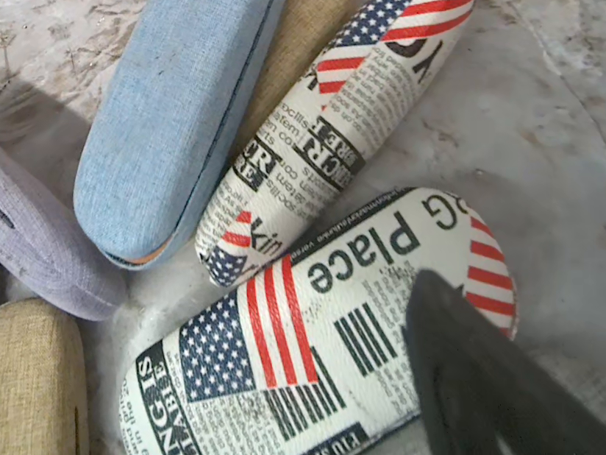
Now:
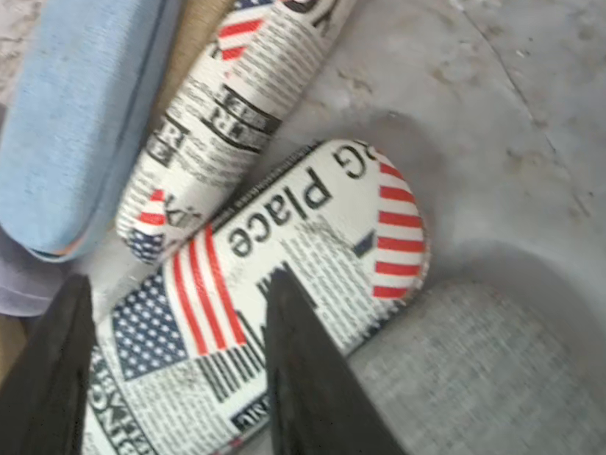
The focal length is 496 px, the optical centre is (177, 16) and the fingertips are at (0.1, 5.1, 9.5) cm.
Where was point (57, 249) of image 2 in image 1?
[136, 257]
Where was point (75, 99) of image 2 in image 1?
[169, 112]
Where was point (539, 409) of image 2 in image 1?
out of view
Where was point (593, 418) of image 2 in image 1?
out of view
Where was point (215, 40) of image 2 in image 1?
[313, 73]
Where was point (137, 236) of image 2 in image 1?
[218, 255]
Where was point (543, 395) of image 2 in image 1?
out of view
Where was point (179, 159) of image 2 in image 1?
[268, 184]
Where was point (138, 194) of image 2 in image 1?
[224, 213]
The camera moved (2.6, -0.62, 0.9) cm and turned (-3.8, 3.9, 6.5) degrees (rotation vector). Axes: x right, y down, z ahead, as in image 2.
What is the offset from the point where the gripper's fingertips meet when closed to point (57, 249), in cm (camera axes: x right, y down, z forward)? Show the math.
Match in image 1: (136, 257)
Lens distortion: small
Without the rotation = (136, 257) rotated by (3.8, -3.9, -6.5) degrees = (129, 224)
Shift in x = 129 - 57 = 72 px
Pixels from centre = 129 - 177 = -48 px
Depth = (focal length * move right - pixels from centre * move ahead) / shift = (496 * 2.6 - (-48) * 0.9) / 72 = (1289.6 - (-43.2)) / 72 = 1332.8 / 72 = 18.5 cm
Right of the camera: about -4.5 cm
Down from the camera: about 8.1 cm
Offset = (right, down, depth) - fingertips = (-4.5, 8.1, 18.5) - (0.1, 5.1, 9.5) = (-4.6, 3.0, 9.0) cm
Would closing now pinch that exact spot? no
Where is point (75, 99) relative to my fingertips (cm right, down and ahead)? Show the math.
Match in image 1: (169, 112)
Lens distortion: small
Without the rotation = (169, 112) rotated by (3.8, -3.9, -6.5) degrees = (144, 81)
Shift in x = 144 - 75 = 69 px
Pixels from centre = 144 - 177 = -33 px
Depth = (focal length * move right - pixels from centre * move ahead) / shift = (496 * 2.6 - (-33) * 0.9) / 69 = (1289.6 - (-29.7)) / 69 = 1319.3 / 69 = 19.1 cm
Right of the camera: about -3.9 cm
Down from the camera: about 3.0 cm
Offset = (right, down, depth) - fingertips = (-3.9, 3.0, 19.1) - (0.1, 5.1, 9.5) = (-4.0, -2.1, 9.6) cm
Would closing now pinch that exact spot? no
